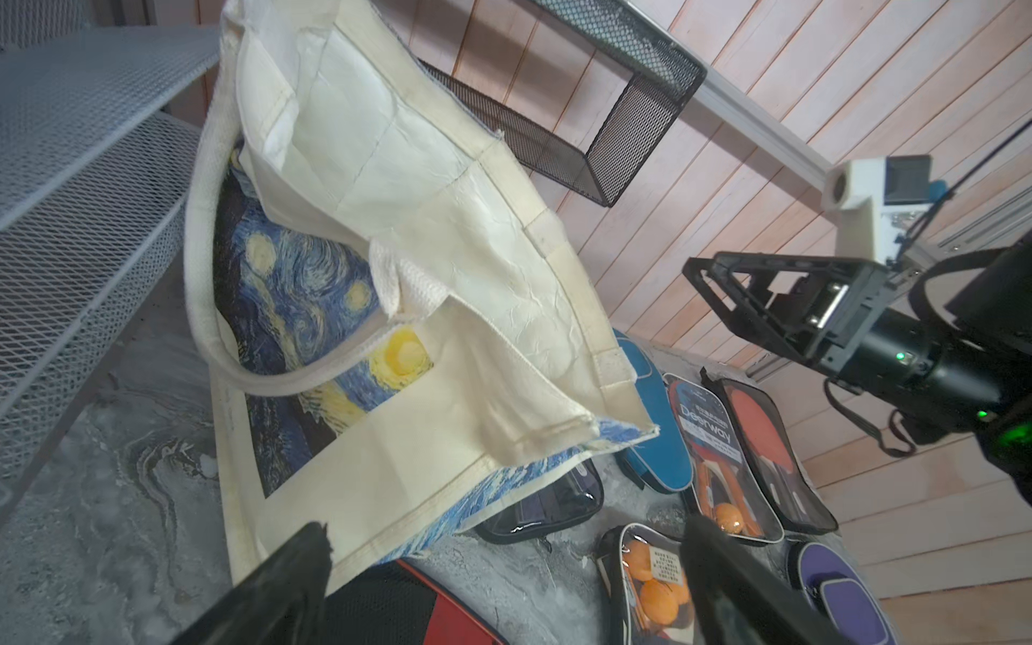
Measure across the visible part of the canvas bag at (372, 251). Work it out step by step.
Real size ≈ 27.4 cm
Endpoints: (195, 337), (527, 177)
Size in the image = √((527 − 195)² + (337 − 177)²) = 369 px
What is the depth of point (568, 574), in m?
0.392
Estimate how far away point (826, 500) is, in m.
0.740
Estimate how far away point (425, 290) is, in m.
0.138
